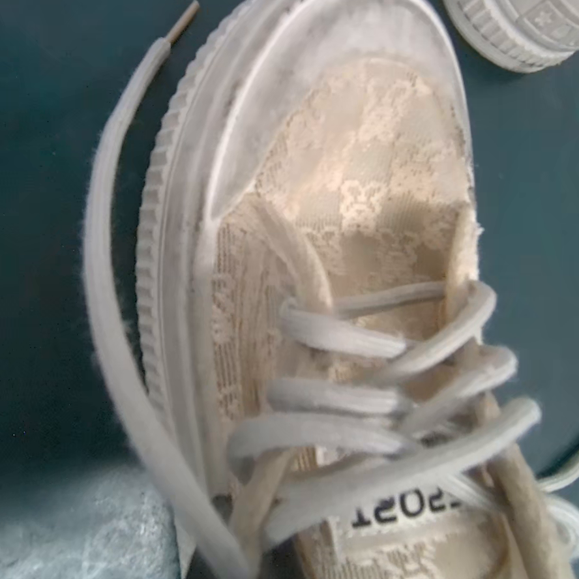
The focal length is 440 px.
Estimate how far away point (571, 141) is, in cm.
20.3
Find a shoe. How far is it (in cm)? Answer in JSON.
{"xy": [315, 407], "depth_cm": 8.7}
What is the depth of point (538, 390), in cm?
19.5
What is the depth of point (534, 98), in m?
0.195
